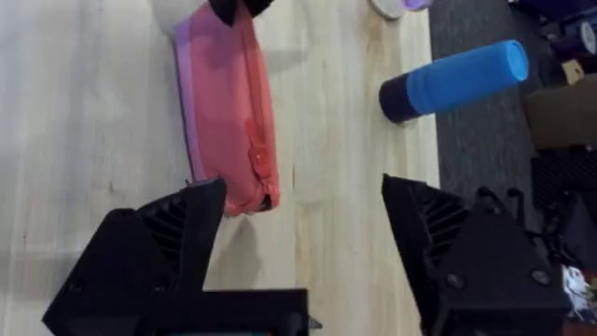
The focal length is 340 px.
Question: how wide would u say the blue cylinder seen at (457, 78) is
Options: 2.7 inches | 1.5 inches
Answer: 2.7 inches

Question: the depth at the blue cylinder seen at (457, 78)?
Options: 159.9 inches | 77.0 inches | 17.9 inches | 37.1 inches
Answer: 17.9 inches

